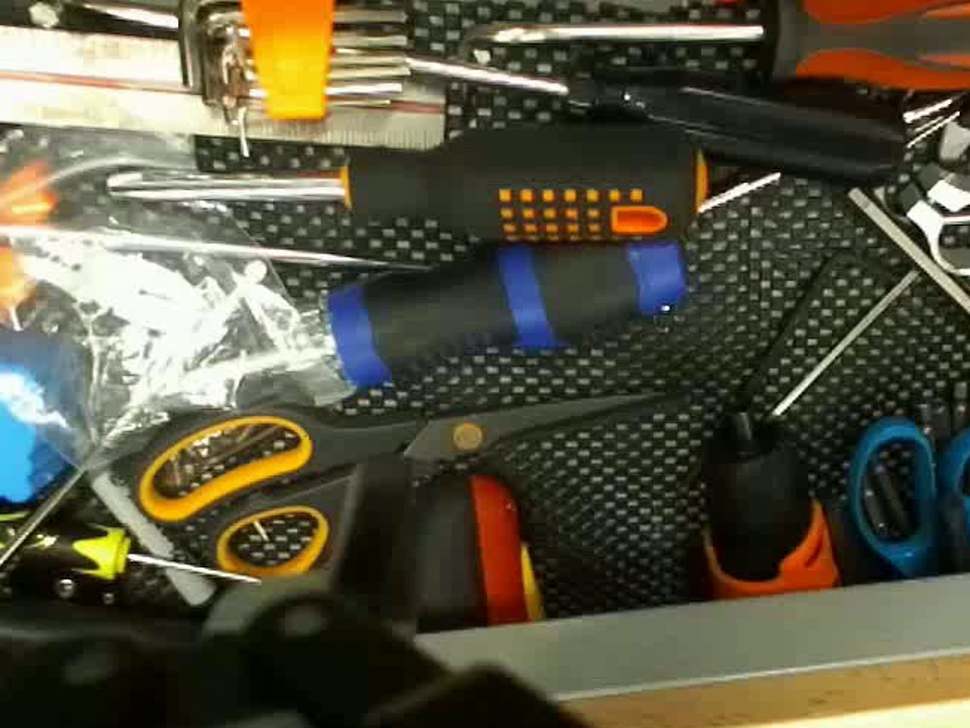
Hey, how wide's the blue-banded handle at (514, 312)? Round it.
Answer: Approx. 3 centimeters
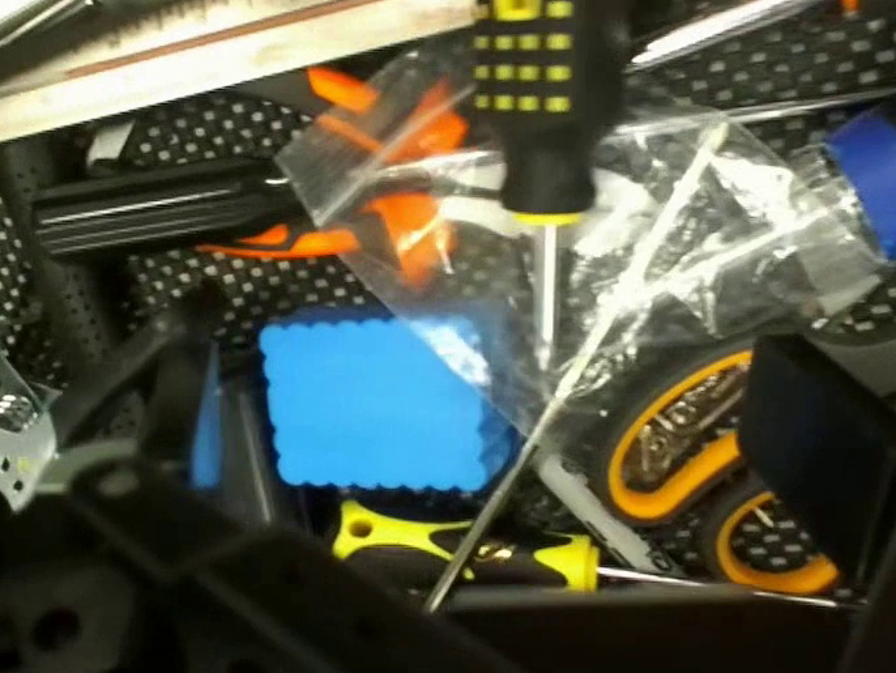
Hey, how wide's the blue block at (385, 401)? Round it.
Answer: Approx. 6 centimeters
